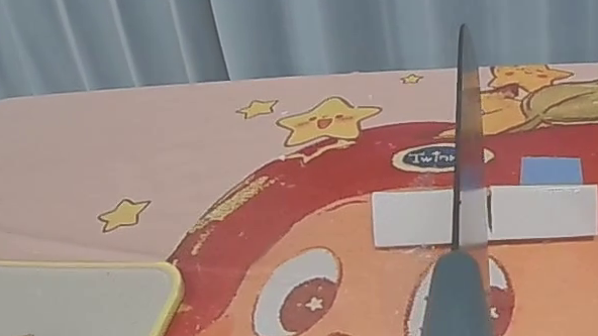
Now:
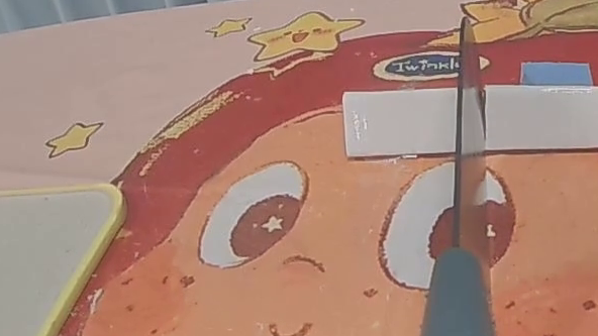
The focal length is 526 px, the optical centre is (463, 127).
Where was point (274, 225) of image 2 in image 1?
[315, 305]
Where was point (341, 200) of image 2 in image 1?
[371, 284]
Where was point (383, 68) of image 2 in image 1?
[401, 158]
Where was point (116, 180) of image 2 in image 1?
[171, 258]
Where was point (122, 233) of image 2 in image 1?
[183, 308]
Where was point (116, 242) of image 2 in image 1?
[179, 316]
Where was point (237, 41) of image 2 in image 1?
[267, 124]
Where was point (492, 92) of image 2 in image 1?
[497, 190]
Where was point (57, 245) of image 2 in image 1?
[125, 317]
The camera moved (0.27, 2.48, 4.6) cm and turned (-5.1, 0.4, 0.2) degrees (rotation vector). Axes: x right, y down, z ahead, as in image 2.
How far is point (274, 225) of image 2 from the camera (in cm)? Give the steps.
Match in image 1: (315, 305)
Lens distortion: too large to triangulate
Estimated depth ~ 19.7 cm
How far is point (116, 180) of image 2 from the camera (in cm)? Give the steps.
Match in image 1: (171, 258)
Lens distortion: too large to triangulate
Estimated depth ~ 22.8 cm
